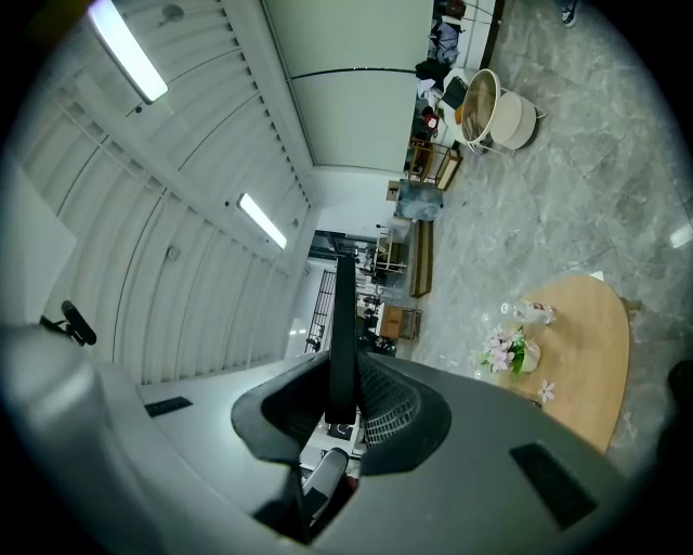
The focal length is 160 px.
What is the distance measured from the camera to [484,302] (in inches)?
47.70

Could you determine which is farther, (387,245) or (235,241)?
(387,245)

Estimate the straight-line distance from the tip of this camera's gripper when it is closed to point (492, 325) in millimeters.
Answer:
1566

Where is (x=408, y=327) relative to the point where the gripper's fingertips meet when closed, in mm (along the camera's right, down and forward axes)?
(1188, 966, 2841)

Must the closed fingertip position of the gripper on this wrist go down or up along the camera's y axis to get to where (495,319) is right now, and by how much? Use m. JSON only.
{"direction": "down", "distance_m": 0.305}

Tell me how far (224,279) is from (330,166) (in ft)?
9.41

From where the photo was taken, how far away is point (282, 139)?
7.466 feet

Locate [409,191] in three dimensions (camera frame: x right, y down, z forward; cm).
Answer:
(111.6, -148.9, 262.8)

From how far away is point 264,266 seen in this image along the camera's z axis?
2.73 metres

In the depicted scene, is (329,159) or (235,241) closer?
(235,241)

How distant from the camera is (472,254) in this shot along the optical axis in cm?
152.0

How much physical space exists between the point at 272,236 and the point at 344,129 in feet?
7.08

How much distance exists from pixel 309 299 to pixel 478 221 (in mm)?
5580

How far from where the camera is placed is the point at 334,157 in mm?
2814

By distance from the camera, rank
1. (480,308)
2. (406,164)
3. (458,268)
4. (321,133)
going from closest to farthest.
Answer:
(480,308), (458,268), (321,133), (406,164)

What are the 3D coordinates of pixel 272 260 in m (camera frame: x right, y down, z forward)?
(-1.404, -0.265, 2.901)

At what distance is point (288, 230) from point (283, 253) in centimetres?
51.1

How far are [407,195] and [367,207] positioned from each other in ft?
4.41

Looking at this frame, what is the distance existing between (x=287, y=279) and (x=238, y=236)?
1.76m

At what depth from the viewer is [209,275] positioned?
1.63m

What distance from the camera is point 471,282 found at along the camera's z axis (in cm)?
148.5

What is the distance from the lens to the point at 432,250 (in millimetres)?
2836

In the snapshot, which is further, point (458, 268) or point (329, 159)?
point (329, 159)

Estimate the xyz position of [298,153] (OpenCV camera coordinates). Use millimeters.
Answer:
(-913, -2268, 2577)

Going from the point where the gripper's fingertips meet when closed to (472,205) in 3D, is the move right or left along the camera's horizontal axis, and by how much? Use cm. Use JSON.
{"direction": "right", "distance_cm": 148.4}

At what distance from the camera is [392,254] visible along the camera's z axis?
185.21 inches

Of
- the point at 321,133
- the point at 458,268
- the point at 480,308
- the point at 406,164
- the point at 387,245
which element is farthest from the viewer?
the point at 387,245
